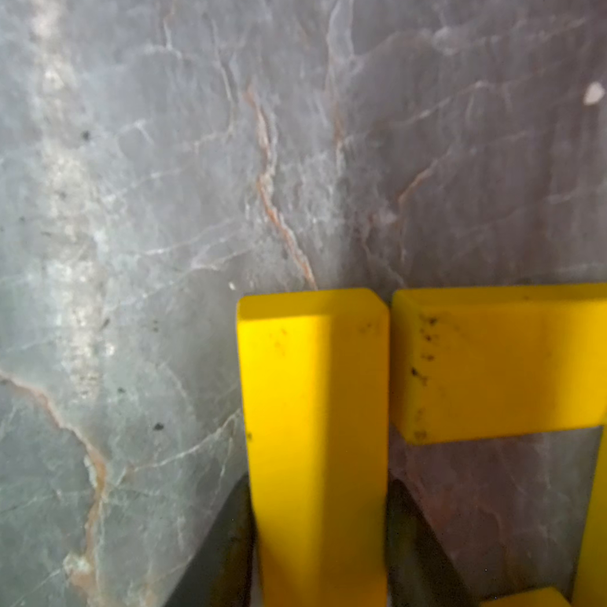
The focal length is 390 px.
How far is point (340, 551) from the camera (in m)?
0.082
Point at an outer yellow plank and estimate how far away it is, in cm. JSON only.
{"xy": [315, 339], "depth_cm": 7.1}
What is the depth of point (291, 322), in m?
0.071
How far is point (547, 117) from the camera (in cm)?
9.0
